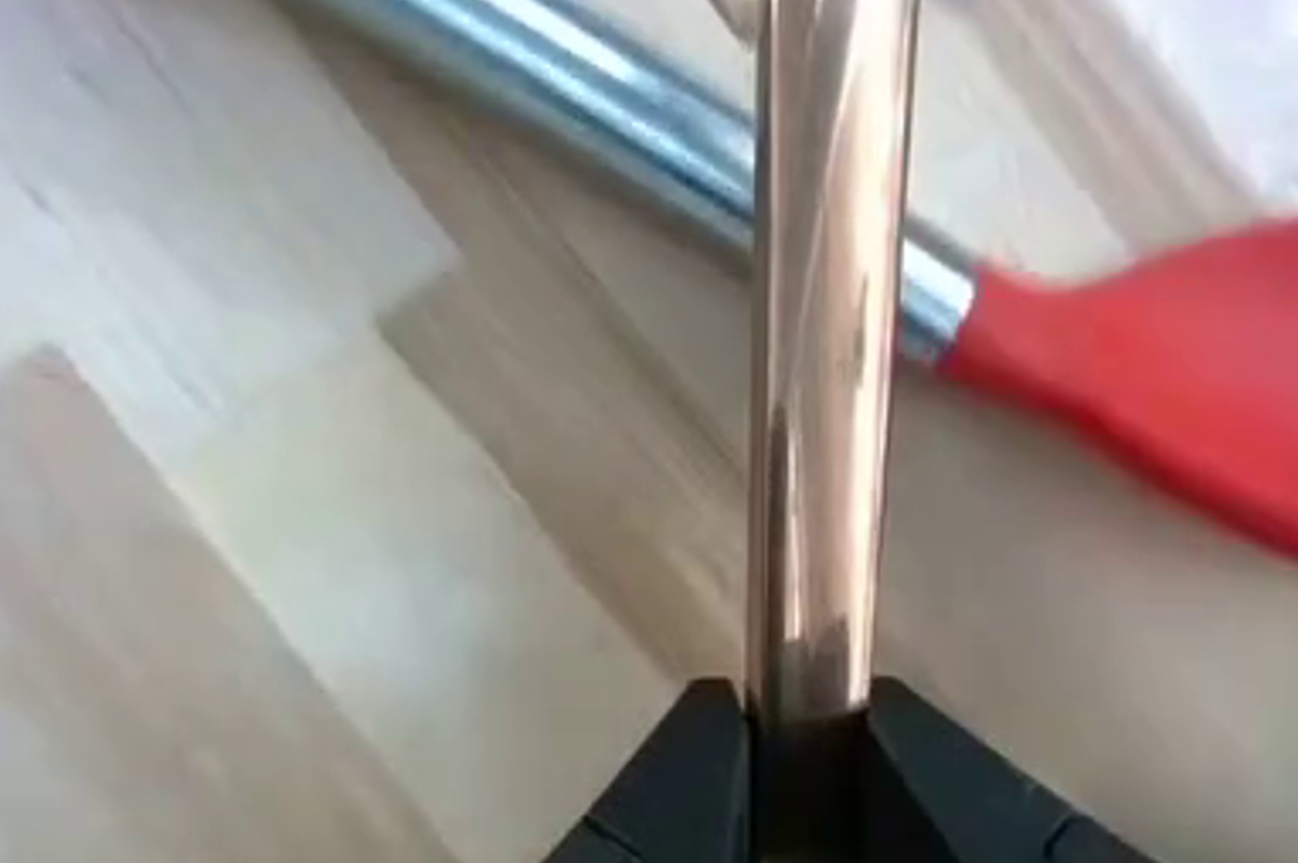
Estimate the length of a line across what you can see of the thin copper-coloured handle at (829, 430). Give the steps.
Physical span ~ 1.1 cm
Edge pixels: (753, 429), (885, 432)
Span in pixels = sqrt((885 - 753)**2 + (432 - 429)**2) = 132 px
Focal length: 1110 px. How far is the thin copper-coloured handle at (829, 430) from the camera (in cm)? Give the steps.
Distance = focal length * physical span / span in pixels = 1110 * 1.1 / 132 = 9.2 cm
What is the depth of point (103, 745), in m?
0.125
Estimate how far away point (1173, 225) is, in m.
0.141
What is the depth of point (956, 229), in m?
0.138
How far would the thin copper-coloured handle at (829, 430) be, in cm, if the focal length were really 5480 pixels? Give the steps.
Distance = focal length * physical span / span in pixels = 5480 * 1.1 / 132 = 45.7 cm
